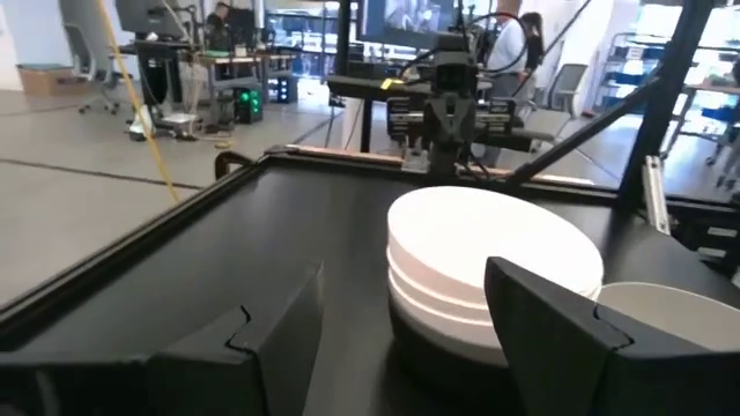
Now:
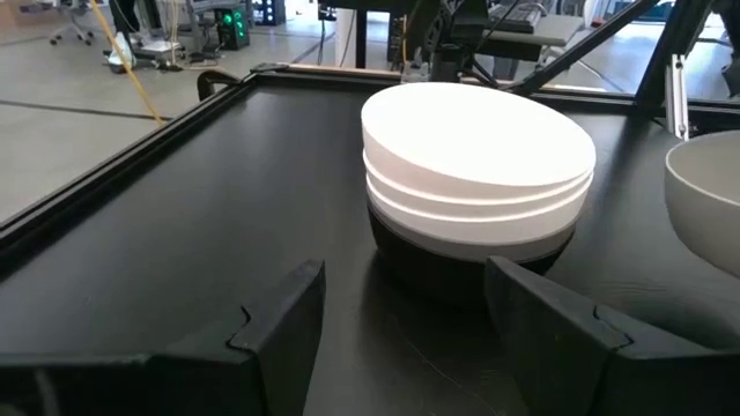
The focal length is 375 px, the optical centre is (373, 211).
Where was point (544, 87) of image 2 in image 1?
[534, 177]
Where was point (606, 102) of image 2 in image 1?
[592, 194]
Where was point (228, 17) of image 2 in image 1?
[245, 95]
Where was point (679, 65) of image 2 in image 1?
[654, 165]
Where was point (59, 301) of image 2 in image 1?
hidden
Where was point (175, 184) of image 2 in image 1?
[188, 257]
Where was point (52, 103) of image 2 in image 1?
[71, 165]
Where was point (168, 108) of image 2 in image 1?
[180, 174]
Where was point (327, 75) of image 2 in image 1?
[335, 159]
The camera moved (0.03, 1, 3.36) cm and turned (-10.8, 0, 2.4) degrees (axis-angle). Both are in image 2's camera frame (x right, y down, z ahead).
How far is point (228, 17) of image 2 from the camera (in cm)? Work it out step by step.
Same point in image 1: (245, 95)
Lens distortion: small
Corrected for the turn = (245, 95) rotated by (10.8, 0, -2.4) degrees = (228, 18)
Shift in y = 18 - 17 = 1 px, too small to triangulate
Estimated depth ≈ 479.1 cm
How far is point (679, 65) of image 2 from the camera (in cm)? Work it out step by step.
Same point in image 1: (654, 165)
Lens distortion: small
Corrected for the turn = (654, 165) rotated by (10.8, 0, -2.4) degrees = (663, 78)
Shift in x = 663 - 679 = -16 px
Pixels from centre = 663 - 373 = 290 px
Depth = (focal length × move right - pixels from centre × move ahead) / shift = (375 × 0.03 - 290 × 3.36) / (-16) = (11.25 - 974.4) / (-16) = -963.15 / (-16) = 60.2 cm
